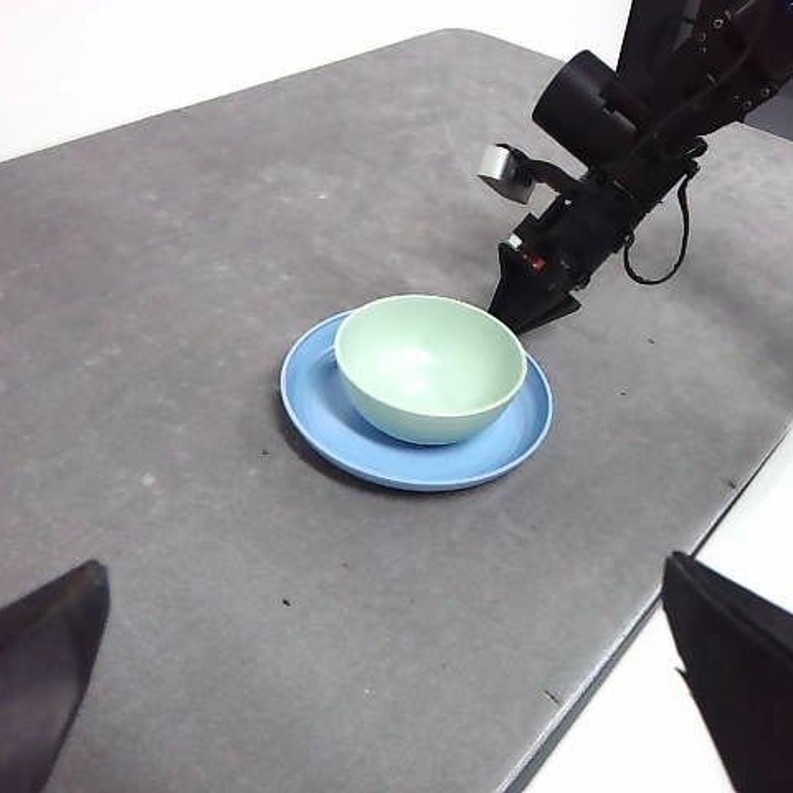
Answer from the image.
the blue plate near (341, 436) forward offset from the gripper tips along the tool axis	380 millimetres.
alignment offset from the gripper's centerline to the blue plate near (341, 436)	Left: 35 millimetres, down: 140 millimetres.
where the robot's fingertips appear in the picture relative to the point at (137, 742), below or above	Above.
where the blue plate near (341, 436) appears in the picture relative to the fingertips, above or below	Above.
